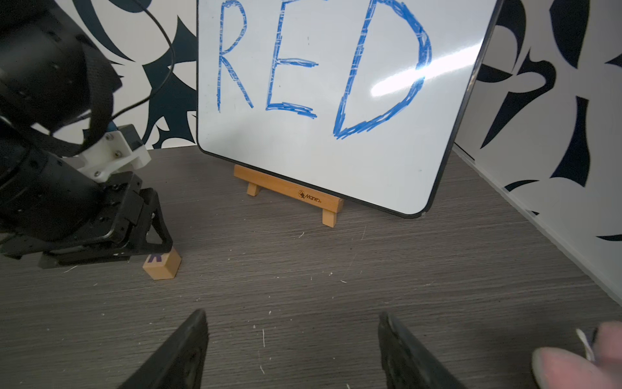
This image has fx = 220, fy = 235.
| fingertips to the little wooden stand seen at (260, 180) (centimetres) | 27.8 |
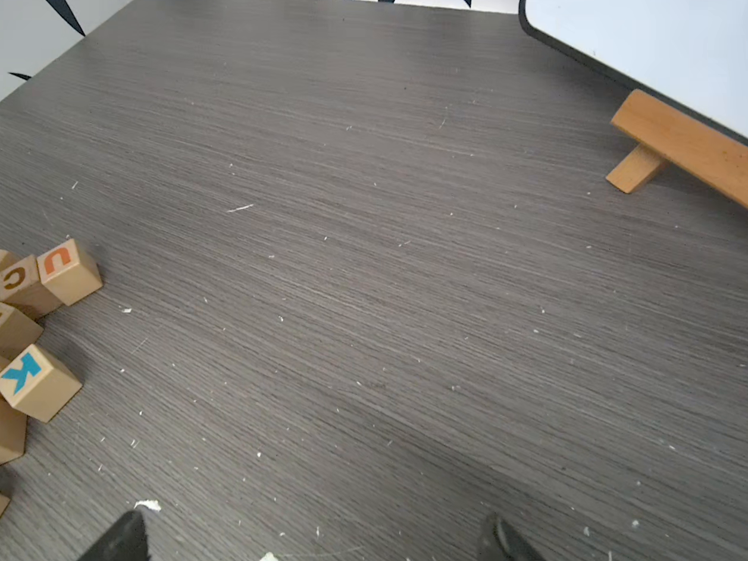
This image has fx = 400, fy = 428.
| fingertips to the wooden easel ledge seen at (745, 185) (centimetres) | 26.3 |
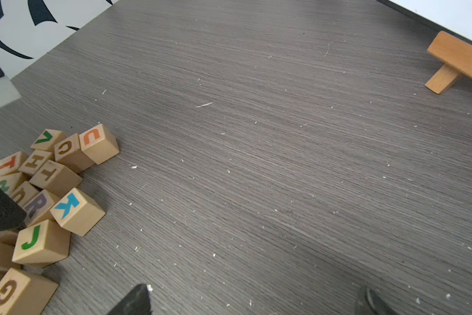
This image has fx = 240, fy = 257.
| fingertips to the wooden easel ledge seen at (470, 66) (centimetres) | 26.6 |
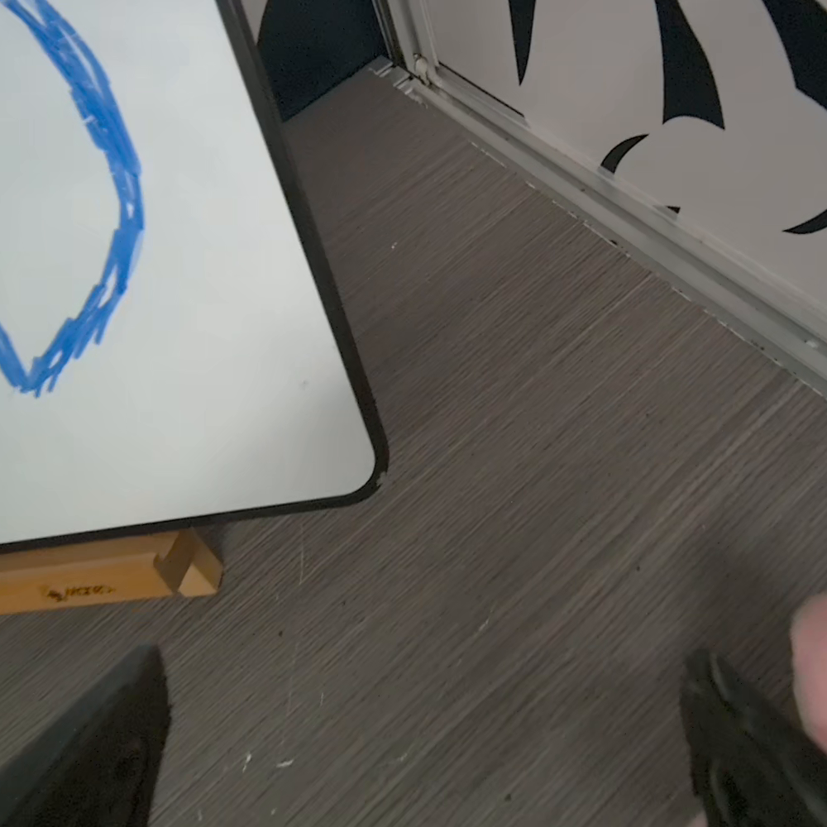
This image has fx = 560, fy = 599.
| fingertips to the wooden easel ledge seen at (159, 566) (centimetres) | 19.5 |
